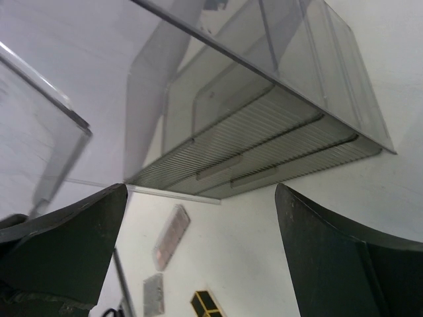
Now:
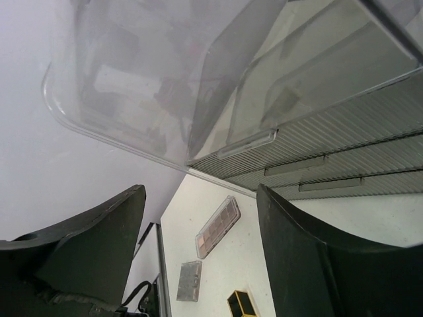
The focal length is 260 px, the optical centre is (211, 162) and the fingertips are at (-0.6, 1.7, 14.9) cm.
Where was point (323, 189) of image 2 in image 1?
[250, 182]
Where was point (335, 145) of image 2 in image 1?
[245, 144]
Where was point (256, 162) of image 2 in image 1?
[187, 169]
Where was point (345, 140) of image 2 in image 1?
[253, 138]
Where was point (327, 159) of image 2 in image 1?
[242, 157]
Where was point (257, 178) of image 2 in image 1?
[193, 183]
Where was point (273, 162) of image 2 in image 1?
[201, 166]
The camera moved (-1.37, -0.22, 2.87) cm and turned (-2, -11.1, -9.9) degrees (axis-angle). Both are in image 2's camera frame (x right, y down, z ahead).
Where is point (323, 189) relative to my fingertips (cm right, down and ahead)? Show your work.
In image 1: (250, 182)
Lens distortion: small
With the camera's turn undone = (250, 182) rotated by (2, 11.1, 9.9) degrees = (300, 185)
Shift in x = 300 − 323 = -23 px
Pixels from centre = 300 − 211 = 89 px
Depth = (focal length × move right − pixels from centre × move ahead) / shift = (260 × (-1.37) − 89 × 2.87) / (-23) = (-356.2 − 255.43) / (-23) = -611.63 / (-23) = 26.6 cm
Right of the camera = (x − centre x) × depth / focal length = (323 − 211) × 26.6 / 260 = 11.5 cm
Down from the camera = (y − centre y) × depth / focal length = (189 − 162) × 26.6 / 260 = 2.8 cm
Offset = (right, down, depth) − fingertips = (11.5, 2.8, 26.6) − (-0.6, 1.7, 14.9) = (12.1, 1.1, 11.7) cm
Between the fingers? no
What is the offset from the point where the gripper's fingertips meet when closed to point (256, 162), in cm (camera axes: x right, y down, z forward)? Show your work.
In image 1: (187, 169)
Lens distortion: small
With the camera's turn undone = (187, 169) rotated by (2, 11.1, 9.9) degrees = (237, 160)
Shift in x = 237 − 256 = -19 px
Pixels from centre = 237 − 211 = 26 px
Depth = (focal length × move right − pixels from centre × move ahead) / shift = (260 × (-1.37) − 26 × 2.87) / (-19) = (-356.2 − 74.62) / (-19) = -430.82 / (-19) = 22.7 cm
Right of the camera = (x − centre x) × depth / focal length = (256 − 211) × 22.7 / 260 = 3.9 cm
Down from the camera = (y − centre y) × depth / focal length = (162 − 162) × 22.7 / 260 = 0.0 cm
Offset = (right, down, depth) − fingertips = (3.9, 0.0, 22.7) − (-0.6, 1.7, 14.9) = (4.5, -1.7, 7.8) cm
Between the fingers? no
